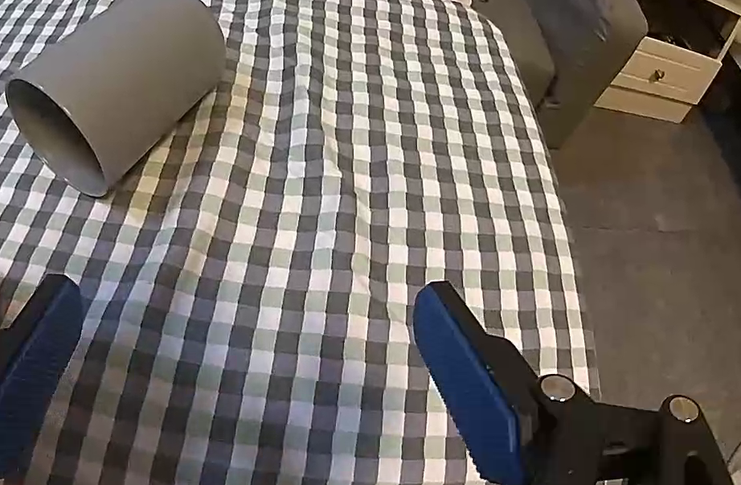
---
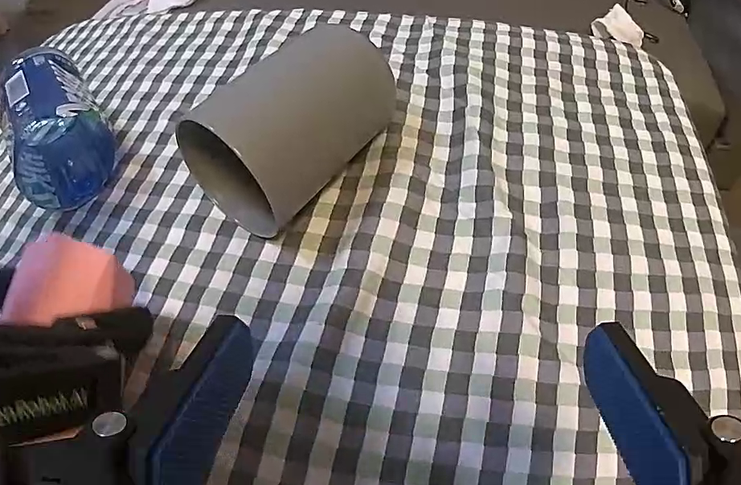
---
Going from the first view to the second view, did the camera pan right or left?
left
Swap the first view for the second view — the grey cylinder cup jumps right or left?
right
